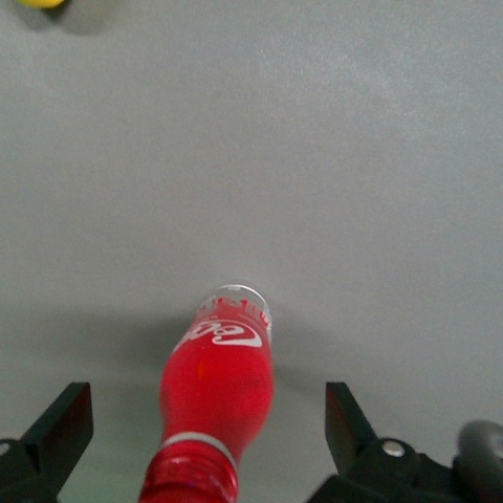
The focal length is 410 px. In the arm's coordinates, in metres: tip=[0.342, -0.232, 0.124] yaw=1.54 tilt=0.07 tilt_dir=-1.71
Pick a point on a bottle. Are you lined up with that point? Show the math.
Bottle: pixel (216, 395)
Where the gripper would land: (203, 390)
Offset right in the picture ≈ 0.006 m
Offset up in the picture ≈ 0.005 m
Picture right, in the arm's axes = (cos(yaw), sin(yaw)) = (cos(1.54), sin(1.54)) = (0.031, 1.000)
Picture up, in the arm's axes = (-sin(yaw), cos(yaw)) = (-1.000, 0.031)
Move = offset right × picture right + offset up × picture up = 0.006 × (0.031, 1.000) + 0.005 × (-1.000, 0.031) = (-0.005, 0.006) m
New position = tip + move = (0.342, -0.232) + (-0.005, 0.006) = (0.337, -0.226) m
Length of the move = √((-0.005)² + 0.006²) = 0.008 m
Lined up (within 0.02 m)? 0.008 < 0.02, so yes
